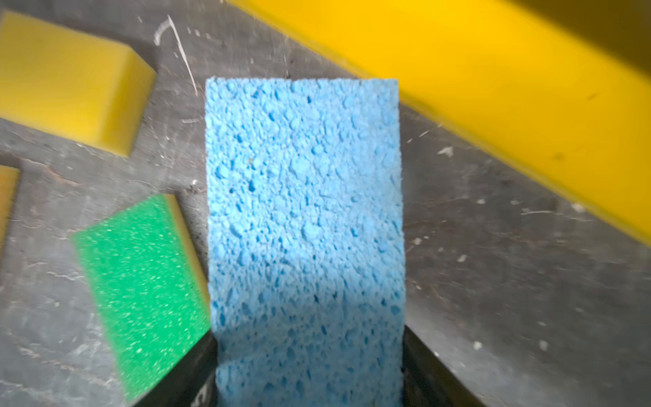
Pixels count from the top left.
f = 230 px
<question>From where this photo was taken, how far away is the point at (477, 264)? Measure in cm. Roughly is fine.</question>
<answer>The depth is 18 cm.</answer>
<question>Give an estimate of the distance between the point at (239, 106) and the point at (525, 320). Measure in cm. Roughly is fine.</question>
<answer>Best guess: 24 cm.</answer>
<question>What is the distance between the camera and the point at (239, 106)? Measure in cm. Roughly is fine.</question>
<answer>Maybe 8 cm.</answer>
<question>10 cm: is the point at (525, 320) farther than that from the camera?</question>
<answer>Yes.</answer>
